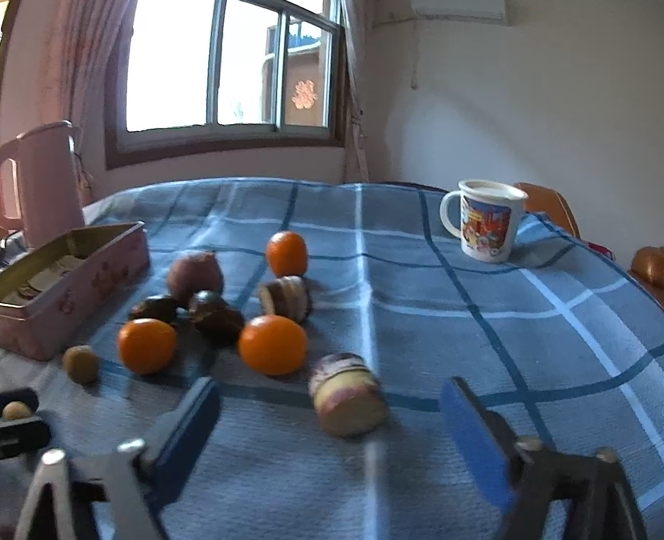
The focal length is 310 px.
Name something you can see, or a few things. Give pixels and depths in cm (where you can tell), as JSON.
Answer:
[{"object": "pink kettle", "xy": [38, 185]}, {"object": "printed mug", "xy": [486, 220], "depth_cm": 35.2}]

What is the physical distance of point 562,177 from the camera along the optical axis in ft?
5.84

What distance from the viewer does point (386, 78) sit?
230.9cm

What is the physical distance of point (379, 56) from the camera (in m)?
2.25

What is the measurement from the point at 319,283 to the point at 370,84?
2.70 metres

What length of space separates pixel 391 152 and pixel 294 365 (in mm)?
2685

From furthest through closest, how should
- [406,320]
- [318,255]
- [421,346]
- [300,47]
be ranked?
1. [300,47]
2. [318,255]
3. [406,320]
4. [421,346]

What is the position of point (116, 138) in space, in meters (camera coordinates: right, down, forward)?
(-0.898, -0.581, 0.973)

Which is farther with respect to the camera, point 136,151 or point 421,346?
point 136,151

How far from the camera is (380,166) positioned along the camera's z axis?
8.685ft

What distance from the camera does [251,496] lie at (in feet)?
0.33

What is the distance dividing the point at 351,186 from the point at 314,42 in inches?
86.94

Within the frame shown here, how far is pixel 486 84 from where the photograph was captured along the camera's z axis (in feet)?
6.15

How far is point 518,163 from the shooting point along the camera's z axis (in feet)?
6.45

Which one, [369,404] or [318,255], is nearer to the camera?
[369,404]

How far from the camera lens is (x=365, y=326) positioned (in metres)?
0.21

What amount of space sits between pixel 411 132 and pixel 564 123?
130.7cm

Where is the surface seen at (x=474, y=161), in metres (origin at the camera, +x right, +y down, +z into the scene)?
(1.144, -0.894, 2.175)
